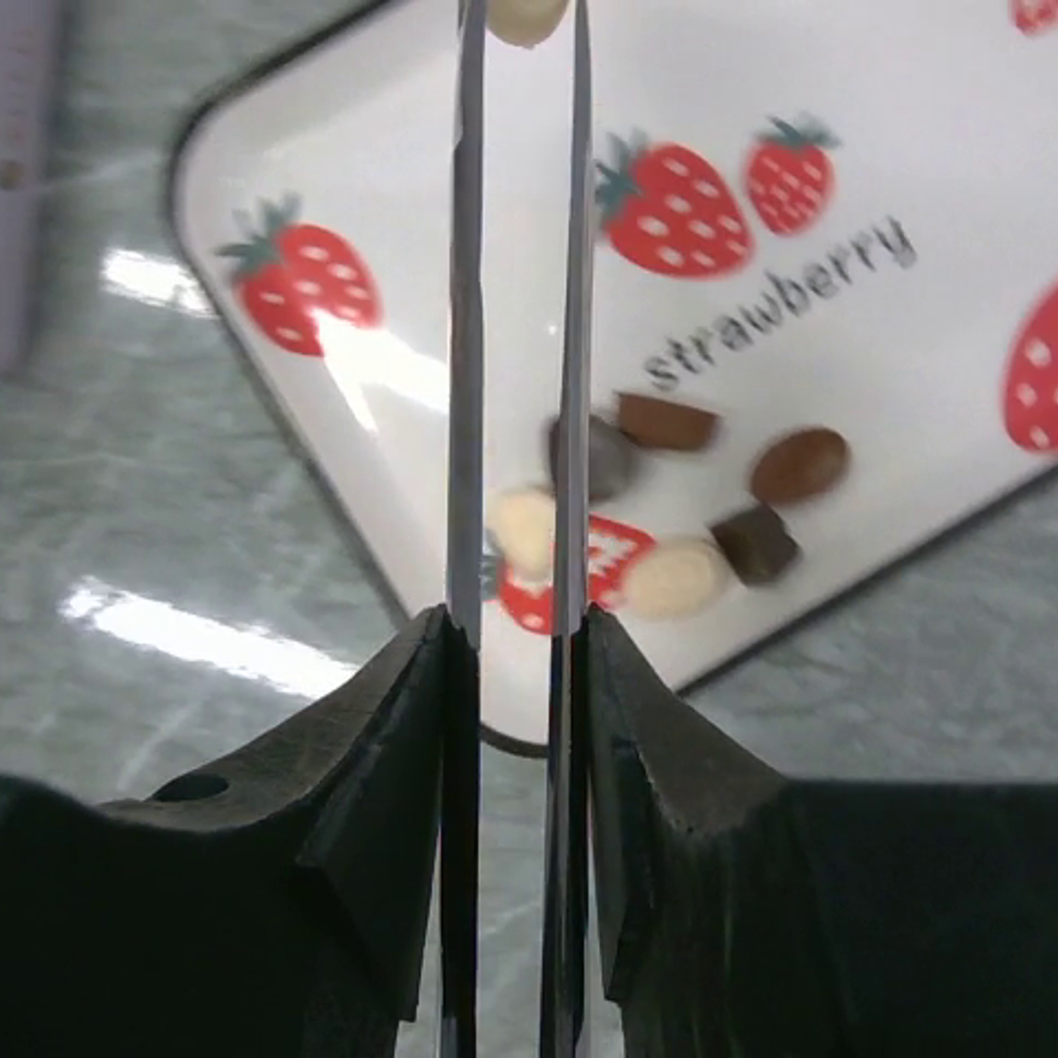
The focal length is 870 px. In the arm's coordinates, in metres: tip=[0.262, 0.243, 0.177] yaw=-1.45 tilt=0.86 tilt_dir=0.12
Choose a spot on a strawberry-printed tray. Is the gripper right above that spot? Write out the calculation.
Strawberry-printed tray: pixel (924, 230)
Spot straight below the gripper: (539, 567)
Error right in the image ~ 0.141 m
Error up in the image ~ 0.124 m
Image right, in the arm's axes = (cos(yaw), sin(yaw)) = (cos(-1.45), sin(-1.45)) = (0.121, -0.993)
Image up, in the arm's axes = (-sin(yaw), cos(yaw)) = (0.993, 0.121)
Move = error right * image right + error up * image up = 0.141 * (0.121, -0.993) + 0.124 * (0.993, 0.121) = (0.140, -0.125) m
Target = tip + move = (0.262, 0.243) + (0.140, -0.125) = (0.402, 0.118) m
Distance to move = sqrt(0.140**2 + (-0.125)**2) = 0.188 m
Lined up (within 0.02 m)? 0.188 >= 0.02, so no
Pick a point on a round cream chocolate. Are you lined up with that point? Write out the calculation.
Round cream chocolate: pixel (675, 583)
Spot straight below the gripper: (539, 567)
Error right in the image ~ 0.049 m
Error up in the image ~ -0.005 m
Image right, in the arm's axes = (cos(yaw), sin(yaw)) = (cos(-1.45), sin(-1.45)) = (0.121, -0.993)
Image up, in the arm's axes = (-sin(yaw), cos(yaw)) = (0.993, 0.121)
Move = error right * image right + error up * image up = 0.049 * (0.121, -0.993) + (-0.005) * (0.993, 0.121) = (0.001, -0.049) m
Target = tip + move = (0.262, 0.243) + (0.001, -0.049) = (0.263, 0.194) m
Distance to move = sqrt(0.001**2 + (-0.049)**2) = 0.049 m
Lined up (within 0.02 m)? 0.049 >= 0.02, so no
